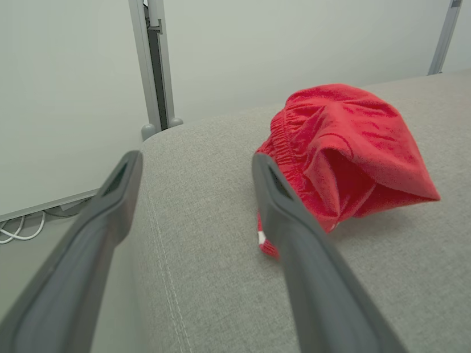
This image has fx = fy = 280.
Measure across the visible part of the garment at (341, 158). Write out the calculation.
Physical span ≈ 12.4 cm
Endpoints: (310, 88), (367, 214)
Span in pixels = sqrt((367 - 310)^2 + (214 - 88)^2) = 138 px
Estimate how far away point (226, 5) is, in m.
0.677
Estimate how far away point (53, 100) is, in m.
0.638
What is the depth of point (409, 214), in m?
0.249
